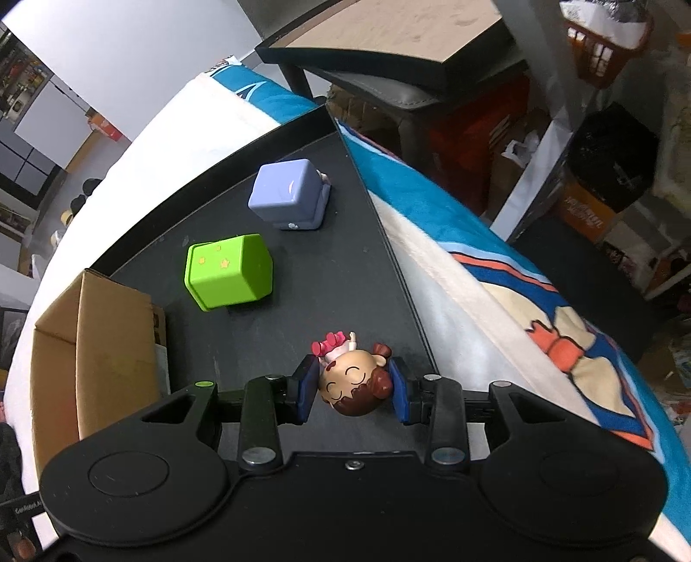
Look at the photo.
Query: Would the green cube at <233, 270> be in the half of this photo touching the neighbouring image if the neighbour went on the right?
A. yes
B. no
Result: B
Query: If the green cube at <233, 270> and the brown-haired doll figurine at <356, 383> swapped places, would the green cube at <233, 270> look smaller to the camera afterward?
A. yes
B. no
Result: B
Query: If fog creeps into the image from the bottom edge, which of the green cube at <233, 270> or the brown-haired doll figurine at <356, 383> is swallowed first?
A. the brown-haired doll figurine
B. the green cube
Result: A
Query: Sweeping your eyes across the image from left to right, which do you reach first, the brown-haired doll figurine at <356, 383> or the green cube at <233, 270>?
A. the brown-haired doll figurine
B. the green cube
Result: B
